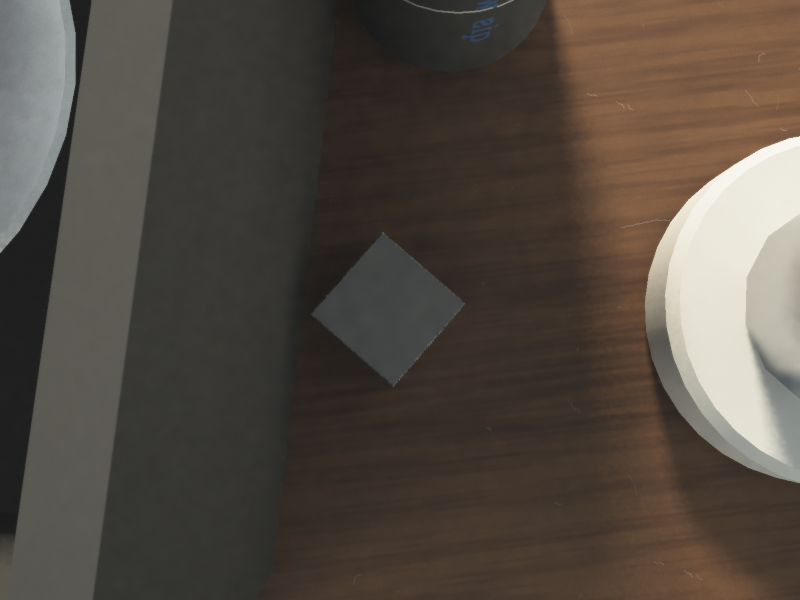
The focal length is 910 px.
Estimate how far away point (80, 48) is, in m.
0.363
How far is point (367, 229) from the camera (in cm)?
35.9
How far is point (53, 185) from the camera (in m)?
0.358
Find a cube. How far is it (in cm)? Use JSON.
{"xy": [388, 309], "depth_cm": 31.7}
